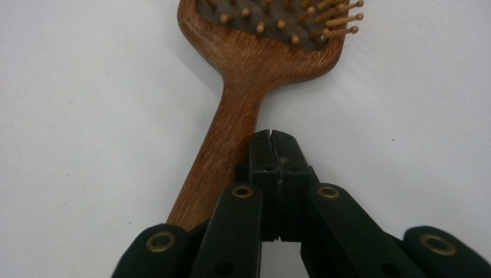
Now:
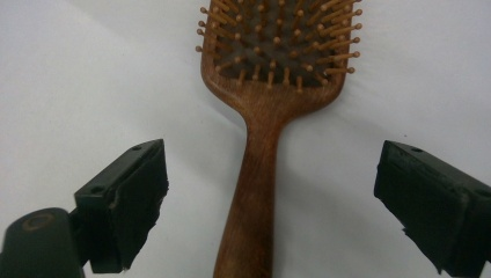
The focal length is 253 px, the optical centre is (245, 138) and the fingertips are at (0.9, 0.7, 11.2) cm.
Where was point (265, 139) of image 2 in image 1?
[246, 96]
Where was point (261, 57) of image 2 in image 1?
[252, 1]
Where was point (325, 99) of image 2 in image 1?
[320, 65]
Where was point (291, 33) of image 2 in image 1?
out of view
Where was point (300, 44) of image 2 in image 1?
out of view
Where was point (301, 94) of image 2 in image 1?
[294, 53]
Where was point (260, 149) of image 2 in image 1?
[238, 106]
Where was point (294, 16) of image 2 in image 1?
out of view
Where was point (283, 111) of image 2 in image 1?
[270, 69]
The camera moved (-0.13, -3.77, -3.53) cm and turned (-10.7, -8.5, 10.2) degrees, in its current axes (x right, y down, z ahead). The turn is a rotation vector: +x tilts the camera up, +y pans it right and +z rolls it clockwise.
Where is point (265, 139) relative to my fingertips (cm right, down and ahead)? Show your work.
Match in image 1: (246, 96)
Lens distortion: small
Without the rotation = (246, 96) rotated by (10.7, 8.5, -10.2) degrees = (272, 42)
Shift in y = 42 - 139 = -97 px
Pixels from centre = 42 - 138 = -96 px
Depth = (focal length · move down - pixels from centre · move ahead) / shift = (253 · (-3.77) - (-96) · (-3.53)) / (-97) = (-953.81 - 338.88) / (-97) = -1292.69 / (-97) = 13.3 cm
Right of the camera = (x - centre x) · depth / focal length = (265 - 245) · 13.3 / 253 = 1.1 cm
Down from the camera = (y - centre y) · depth / focal length = (139 - 138) · 13.3 / 253 = 0.1 cm
Offset = (right, down, depth) - fingertips = (1.1, 0.1, 13.3) - (0.9, 0.7, 11.2) = (0.2, -0.6, 2.1) cm
Between the fingers? no
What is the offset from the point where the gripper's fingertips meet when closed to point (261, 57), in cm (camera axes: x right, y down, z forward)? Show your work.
Match in image 1: (252, 1)
Lens distortion: small
Without the rotation = (252, 1) rotated by (10.7, 8.5, -10.2) degrees = (261, -72)
Shift in y = -72 - 57 = -129 px
Pixels from centre = -72 - 138 = -210 px
Depth = (focal length · move down - pixels from centre · move ahead) / shift = (253 · (-3.77) - (-210) · (-3.53)) / (-129) = (-953.81 - 741.3) / (-129) = -1695.11 / (-129) = 13.1 cm
Right of the camera = (x - centre x) · depth / focal length = (261 - 245) · 13.1 / 253 = 0.8 cm
Down from the camera = (y - centre y) · depth / focal length = (57 - 138) · 13.1 / 253 = -4.2 cm
Offset = (right, down, depth) - fingertips = (0.8, -4.2, 13.1) - (0.9, 0.7, 11.2) = (-0.1, -4.9, 1.9) cm
Between the fingers? no
